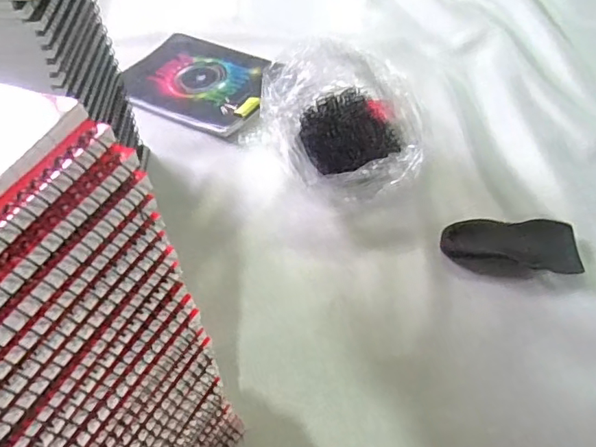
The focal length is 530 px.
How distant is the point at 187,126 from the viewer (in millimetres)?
639

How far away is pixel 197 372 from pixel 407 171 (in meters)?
0.283

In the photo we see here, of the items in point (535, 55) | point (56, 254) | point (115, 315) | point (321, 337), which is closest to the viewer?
point (56, 254)

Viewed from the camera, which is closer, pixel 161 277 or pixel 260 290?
pixel 161 277

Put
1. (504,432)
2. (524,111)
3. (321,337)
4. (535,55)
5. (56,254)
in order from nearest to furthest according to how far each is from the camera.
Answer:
(56,254) → (504,432) → (321,337) → (524,111) → (535,55)

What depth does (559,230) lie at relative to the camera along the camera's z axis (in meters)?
0.484

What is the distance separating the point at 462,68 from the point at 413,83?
0.204ft

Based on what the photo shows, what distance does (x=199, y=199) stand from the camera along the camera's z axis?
0.557 metres

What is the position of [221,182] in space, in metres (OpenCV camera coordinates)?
(-0.083, -0.045, 0.569)

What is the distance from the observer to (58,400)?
20.7cm

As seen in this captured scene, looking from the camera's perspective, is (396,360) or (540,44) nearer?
(396,360)

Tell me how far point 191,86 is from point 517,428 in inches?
21.15

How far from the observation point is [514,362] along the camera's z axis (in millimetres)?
421

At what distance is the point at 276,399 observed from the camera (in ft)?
1.347

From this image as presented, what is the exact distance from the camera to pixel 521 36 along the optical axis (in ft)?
2.306

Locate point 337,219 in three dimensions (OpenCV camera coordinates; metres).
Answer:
(0.040, -0.005, 0.535)

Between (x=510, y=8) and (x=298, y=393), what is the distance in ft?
2.064

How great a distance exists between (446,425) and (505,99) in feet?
1.287

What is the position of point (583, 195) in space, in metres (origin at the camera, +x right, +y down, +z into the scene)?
(0.283, -0.028, 0.524)

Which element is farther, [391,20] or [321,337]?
[391,20]

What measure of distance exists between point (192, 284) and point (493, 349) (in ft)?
0.890

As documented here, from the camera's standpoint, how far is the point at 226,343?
450 mm

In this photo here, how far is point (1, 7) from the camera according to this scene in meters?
0.368
